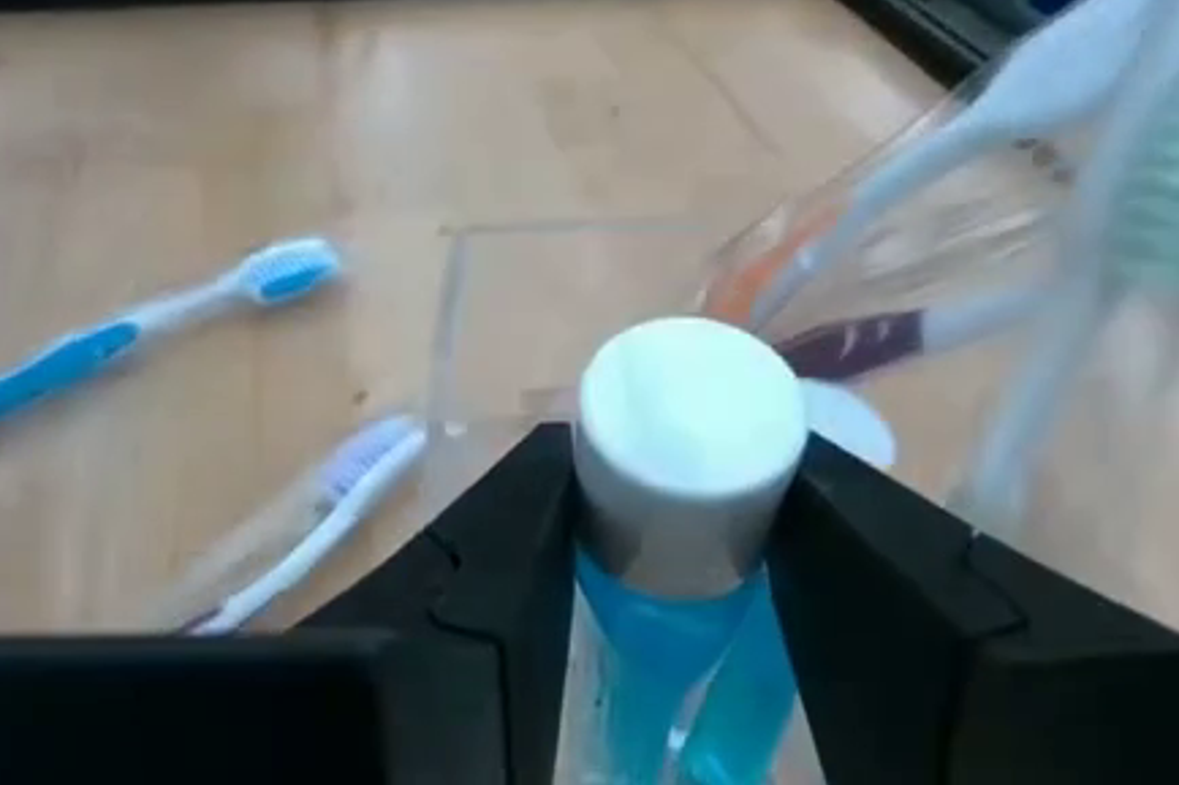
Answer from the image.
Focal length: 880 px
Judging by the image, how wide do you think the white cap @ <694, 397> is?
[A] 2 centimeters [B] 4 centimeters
A

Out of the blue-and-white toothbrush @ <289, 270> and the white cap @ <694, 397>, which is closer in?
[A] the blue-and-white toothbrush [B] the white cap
B

